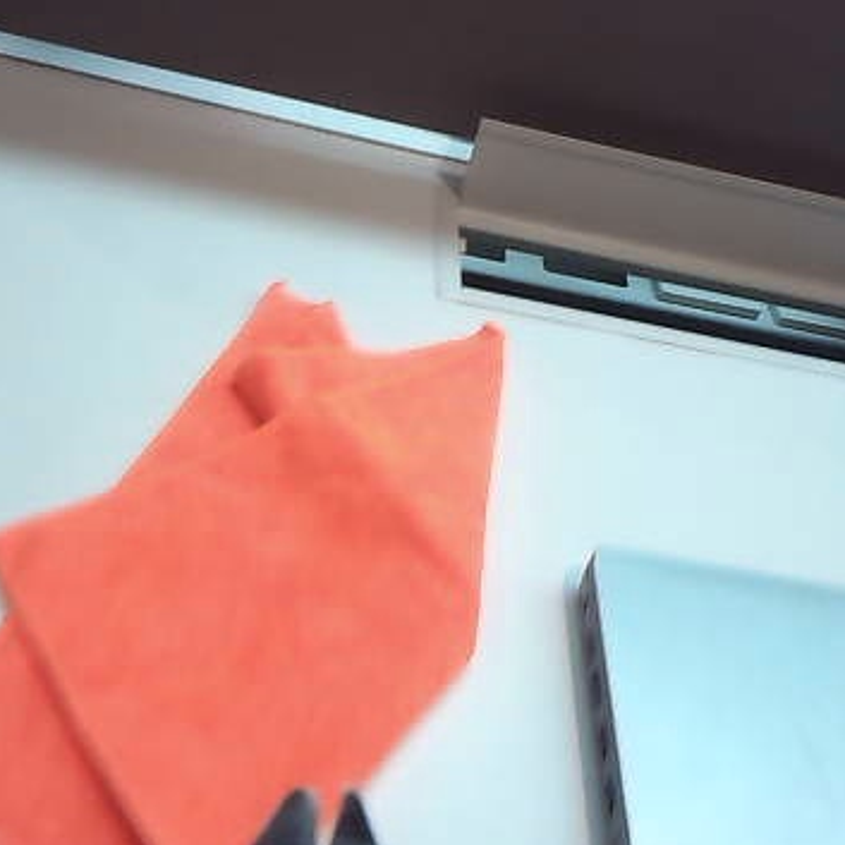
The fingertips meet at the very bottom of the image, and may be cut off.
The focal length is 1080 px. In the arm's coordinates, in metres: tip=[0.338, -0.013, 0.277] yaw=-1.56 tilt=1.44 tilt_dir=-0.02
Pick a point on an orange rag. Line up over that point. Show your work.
Orange rag: at (257, 628)
Where the gripper would land: below the picture
Gap right in the picture ≈ -0.007 m
Gap up in the picture ≈ 0.214 m
Picture right, in the arm's axes = (cos(yaw), sin(yaw)) = (cos(-1.56), sin(-1.56)) = (0.011, -1.000)
Picture up, in the arm's axes = (-sin(yaw), cos(yaw)) = (1.000, 0.011)
Move = gap right × picture right + gap up × picture up = -0.007 × (0.011, -1.000) + 0.214 × (1.000, 0.011) = (0.214, 0.009) m
New position = tip + move = (0.338, -0.013) + (0.214, 0.009) = (0.552, -0.004) m
Distance to move = √(0.214² + 0.009²) = 0.214 m
Lined up before the move (within 0.02 m)? 0.214 ≥ 0.02, so no
